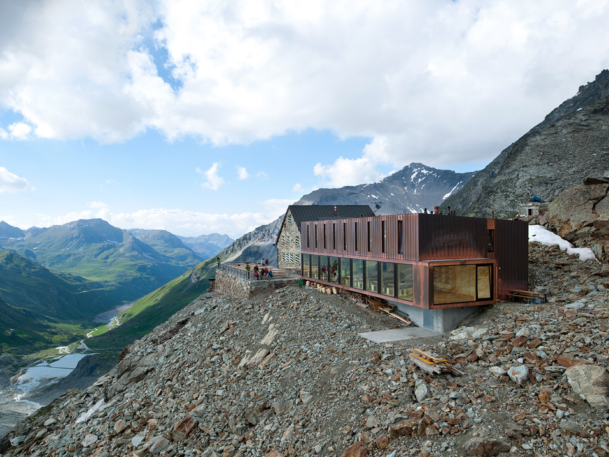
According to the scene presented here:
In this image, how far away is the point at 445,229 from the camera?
17.8 m

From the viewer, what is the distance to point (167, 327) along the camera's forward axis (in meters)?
31.7

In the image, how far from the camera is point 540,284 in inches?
759

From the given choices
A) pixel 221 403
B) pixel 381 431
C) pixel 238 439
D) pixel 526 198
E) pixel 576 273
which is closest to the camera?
pixel 381 431

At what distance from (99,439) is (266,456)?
11.4 m

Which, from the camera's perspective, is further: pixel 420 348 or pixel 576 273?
pixel 576 273

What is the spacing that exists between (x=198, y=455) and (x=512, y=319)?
14313mm

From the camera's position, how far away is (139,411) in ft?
57.6

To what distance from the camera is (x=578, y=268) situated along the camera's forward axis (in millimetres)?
19575

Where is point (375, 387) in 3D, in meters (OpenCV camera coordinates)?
(2.53, 5.69, 11.63)

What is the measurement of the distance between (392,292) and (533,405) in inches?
414

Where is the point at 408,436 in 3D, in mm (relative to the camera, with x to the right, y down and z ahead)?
(2894, 5787, 9013)

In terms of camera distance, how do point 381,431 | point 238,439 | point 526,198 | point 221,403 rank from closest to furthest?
1. point 381,431
2. point 238,439
3. point 221,403
4. point 526,198

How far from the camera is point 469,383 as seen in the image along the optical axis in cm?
1032

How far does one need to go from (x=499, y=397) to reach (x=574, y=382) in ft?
6.32

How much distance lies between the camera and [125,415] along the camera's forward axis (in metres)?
17.4

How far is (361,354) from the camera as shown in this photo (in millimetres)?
14390

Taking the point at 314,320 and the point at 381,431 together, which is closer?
the point at 381,431

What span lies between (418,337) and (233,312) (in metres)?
15.2

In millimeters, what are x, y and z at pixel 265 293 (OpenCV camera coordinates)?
(-3372, 5538, 27825)

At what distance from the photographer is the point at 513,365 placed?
10.6 metres

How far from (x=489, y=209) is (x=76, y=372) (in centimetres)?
10007

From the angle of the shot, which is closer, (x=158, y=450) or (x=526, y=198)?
(x=158, y=450)
